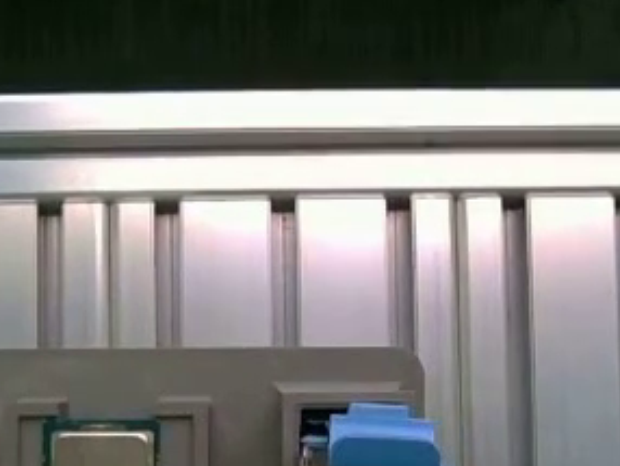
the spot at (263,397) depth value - 11.1 in.
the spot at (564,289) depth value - 11.7 in.
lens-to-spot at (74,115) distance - 11.8 in.
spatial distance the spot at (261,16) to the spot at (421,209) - 35.4 in.
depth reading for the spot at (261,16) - 45.4 in.
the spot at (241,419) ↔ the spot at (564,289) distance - 4.7 in.
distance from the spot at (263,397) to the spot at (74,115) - 4.6 in.
